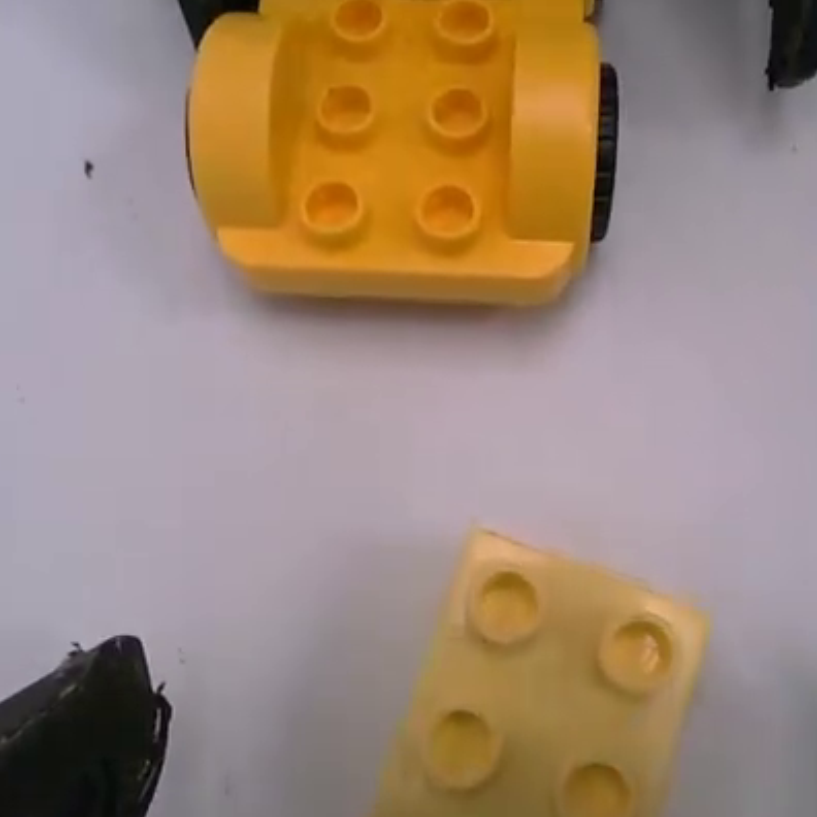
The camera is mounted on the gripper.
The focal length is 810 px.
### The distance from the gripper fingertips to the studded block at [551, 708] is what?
around 0.7 centimeters

